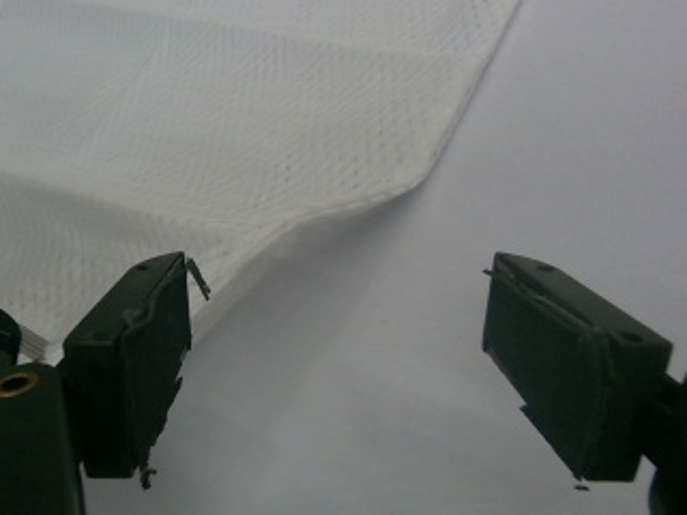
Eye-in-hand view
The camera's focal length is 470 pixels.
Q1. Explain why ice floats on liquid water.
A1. Ice is less dense than liquid water because water expands as it freezes.

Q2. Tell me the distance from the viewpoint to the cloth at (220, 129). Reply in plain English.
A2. Depth: 24.2 centimeters.

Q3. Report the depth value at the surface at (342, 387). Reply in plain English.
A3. The camera is 17.1 centimeters from the surface at (342, 387).

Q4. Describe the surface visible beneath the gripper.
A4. It is a plain, smooth, pale surface that looks white or light grey.

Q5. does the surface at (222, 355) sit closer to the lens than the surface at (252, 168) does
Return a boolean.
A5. True

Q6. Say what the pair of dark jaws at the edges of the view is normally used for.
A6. Gripping and picking up objects

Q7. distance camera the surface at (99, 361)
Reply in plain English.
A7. About 6.3 centimeters.

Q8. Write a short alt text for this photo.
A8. Two dark gripper fingers reach over a white textured fabric lying on a pale surface.

